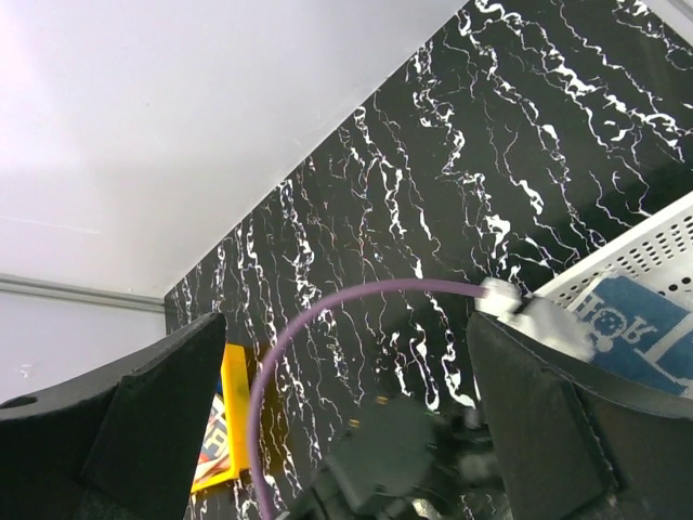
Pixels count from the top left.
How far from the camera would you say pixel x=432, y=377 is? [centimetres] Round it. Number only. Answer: 55
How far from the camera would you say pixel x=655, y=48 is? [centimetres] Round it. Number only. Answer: 46
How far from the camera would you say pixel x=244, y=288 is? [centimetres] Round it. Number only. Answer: 88
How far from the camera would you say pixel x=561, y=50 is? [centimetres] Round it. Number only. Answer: 53
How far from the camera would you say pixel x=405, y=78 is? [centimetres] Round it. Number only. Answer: 70
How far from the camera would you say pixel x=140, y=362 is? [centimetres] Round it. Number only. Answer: 10
